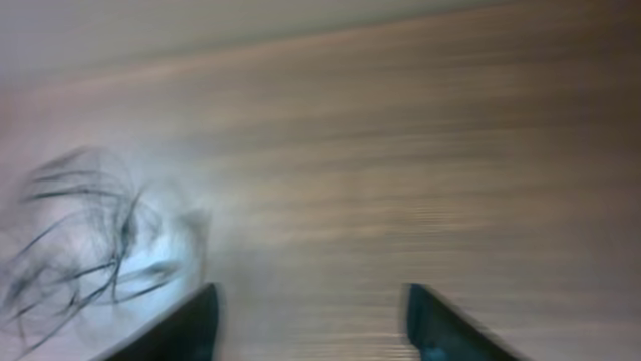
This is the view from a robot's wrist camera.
additional distance the spot at pixel (173, 283) beyond the spot at pixel (373, 339): 6.4 cm
farther target (the spot at pixel (326, 33), the spot at pixel (582, 317)): the spot at pixel (326, 33)
the spot at pixel (232, 140) depth: 52.7 cm
farther-by the spot at pixel (66, 71) vs the spot at pixel (78, 174): 11.4 cm
